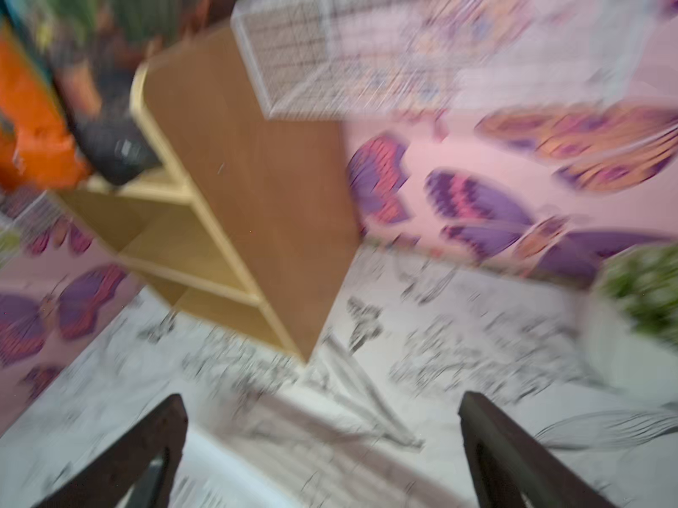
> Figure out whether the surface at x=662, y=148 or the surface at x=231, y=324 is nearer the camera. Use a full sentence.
Out of the surface at x=231, y=324 and the surface at x=662, y=148, closest to the camera is the surface at x=662, y=148.
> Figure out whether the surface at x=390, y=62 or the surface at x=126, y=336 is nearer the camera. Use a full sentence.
Out of the surface at x=126, y=336 and the surface at x=390, y=62, closest to the camera is the surface at x=390, y=62.
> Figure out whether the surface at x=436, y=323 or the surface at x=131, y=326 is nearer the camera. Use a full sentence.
Out of the surface at x=131, y=326 and the surface at x=436, y=323, closest to the camera is the surface at x=436, y=323.
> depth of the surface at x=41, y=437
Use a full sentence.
The distance between the lens and the surface at x=41, y=437 is 45.6 cm.
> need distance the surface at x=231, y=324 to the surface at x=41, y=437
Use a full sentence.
The straight-line distance between the surface at x=231, y=324 and the surface at x=41, y=437 is 35.2 cm.
